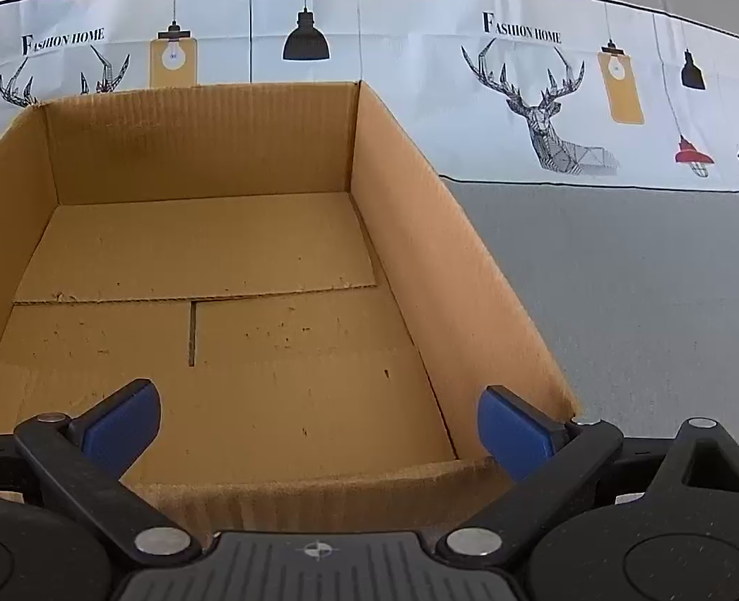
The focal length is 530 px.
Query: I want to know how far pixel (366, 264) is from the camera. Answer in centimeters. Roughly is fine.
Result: 40 cm.
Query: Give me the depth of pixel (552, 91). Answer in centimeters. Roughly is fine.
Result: 63 cm.
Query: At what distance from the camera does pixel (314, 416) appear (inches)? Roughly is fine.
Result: 10 in.
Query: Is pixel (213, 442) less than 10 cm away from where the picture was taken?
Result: No.
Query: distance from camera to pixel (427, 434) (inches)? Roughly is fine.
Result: 10 in.
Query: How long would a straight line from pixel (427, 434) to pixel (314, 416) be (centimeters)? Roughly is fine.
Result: 6 cm.
